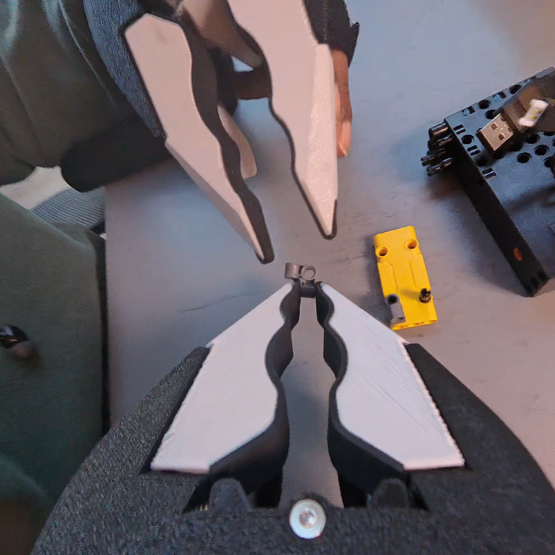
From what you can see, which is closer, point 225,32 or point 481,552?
point 481,552

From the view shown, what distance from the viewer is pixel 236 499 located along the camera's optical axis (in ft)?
0.18

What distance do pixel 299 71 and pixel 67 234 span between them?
0.858 ft

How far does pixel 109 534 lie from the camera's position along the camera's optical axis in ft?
0.17

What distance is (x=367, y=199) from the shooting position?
203mm

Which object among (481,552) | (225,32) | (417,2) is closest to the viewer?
(481,552)

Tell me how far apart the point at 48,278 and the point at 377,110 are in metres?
0.25

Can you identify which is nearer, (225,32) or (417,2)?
(225,32)

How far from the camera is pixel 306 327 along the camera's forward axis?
0.605 feet

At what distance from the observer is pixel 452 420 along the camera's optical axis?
6.5 cm

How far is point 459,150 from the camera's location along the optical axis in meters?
0.17

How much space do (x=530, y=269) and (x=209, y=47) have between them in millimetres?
179

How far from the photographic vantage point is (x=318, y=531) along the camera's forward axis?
0.150ft

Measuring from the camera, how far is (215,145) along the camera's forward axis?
0.458 ft

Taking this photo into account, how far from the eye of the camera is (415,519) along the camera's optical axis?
4.5 cm

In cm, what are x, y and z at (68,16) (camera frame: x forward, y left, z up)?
(23.9, 12.8, 16.0)

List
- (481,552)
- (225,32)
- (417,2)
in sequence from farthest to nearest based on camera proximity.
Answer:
(417,2) > (225,32) > (481,552)

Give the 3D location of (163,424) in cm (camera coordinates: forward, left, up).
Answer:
(7.1, 2.5, -3.4)

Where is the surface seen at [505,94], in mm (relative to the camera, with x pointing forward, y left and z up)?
(166, -121, 94)

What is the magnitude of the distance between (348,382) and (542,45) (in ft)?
0.83

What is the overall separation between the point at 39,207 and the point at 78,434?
370mm

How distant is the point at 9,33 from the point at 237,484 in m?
0.34
